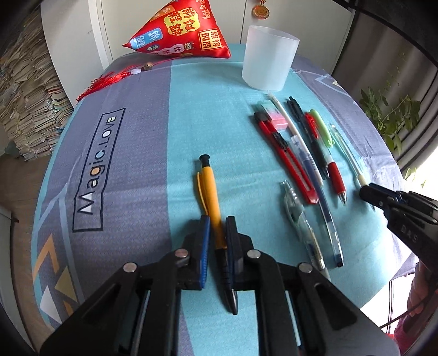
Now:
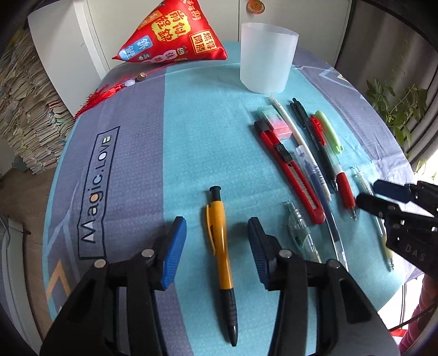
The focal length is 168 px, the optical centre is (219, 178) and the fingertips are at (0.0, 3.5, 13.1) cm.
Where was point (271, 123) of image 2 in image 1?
[269, 114]
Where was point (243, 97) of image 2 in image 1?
[244, 92]
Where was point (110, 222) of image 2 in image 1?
[111, 193]
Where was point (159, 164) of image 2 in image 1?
[163, 142]
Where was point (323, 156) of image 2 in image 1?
[316, 147]
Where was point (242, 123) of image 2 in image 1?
[243, 113]
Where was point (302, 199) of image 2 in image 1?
[297, 181]
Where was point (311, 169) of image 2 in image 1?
[304, 156]
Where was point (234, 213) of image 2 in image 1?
[234, 189]
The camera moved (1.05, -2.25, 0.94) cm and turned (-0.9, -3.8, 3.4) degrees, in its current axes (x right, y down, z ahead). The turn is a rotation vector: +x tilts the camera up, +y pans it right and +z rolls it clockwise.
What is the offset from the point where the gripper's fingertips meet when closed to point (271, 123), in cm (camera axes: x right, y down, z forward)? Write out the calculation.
Same point in image 1: (269, 114)
Lens distortion: too large to triangulate
Depth by eye ≈ 16.7 cm
Right of the camera ≈ 5.5 cm
Down from the camera ≈ -5.9 cm
Offset = (right, down, depth) - fingertips = (5.5, -5.9, 16.7) - (0.0, 3.5, 13.1) = (5.5, -9.4, 3.6) cm
If I closed now, would that point be between the fingertips? no
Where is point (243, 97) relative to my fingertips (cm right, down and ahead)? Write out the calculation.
Same point in image 1: (244, 92)
Lens distortion: too large to triangulate
Depth by eye ≈ 20.6 cm
Right of the camera ≈ 3.2 cm
Down from the camera ≈ -10.9 cm
Offset = (right, down, depth) - fingertips = (3.2, -10.9, 20.6) - (0.0, 3.5, 13.1) = (3.2, -14.4, 7.5) cm
If I closed now, would that point be between the fingertips? no
